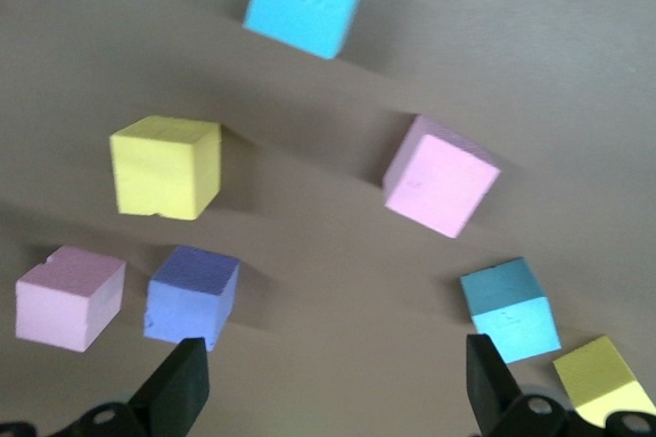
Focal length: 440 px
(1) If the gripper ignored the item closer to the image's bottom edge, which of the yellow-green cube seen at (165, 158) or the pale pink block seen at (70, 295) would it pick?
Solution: The yellow-green cube
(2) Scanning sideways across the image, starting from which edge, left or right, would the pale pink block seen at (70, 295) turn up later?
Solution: Right
